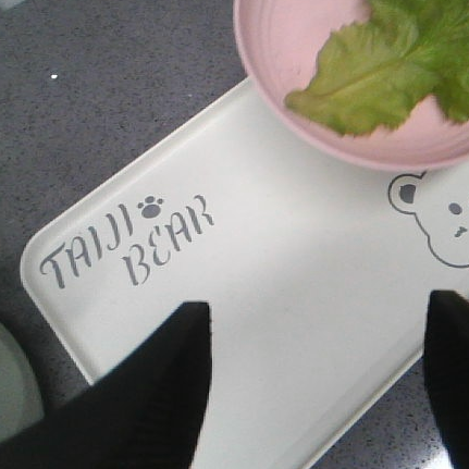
forward distance from the fingertips along the gripper's axis to the tray at [317, 256]: 26 cm
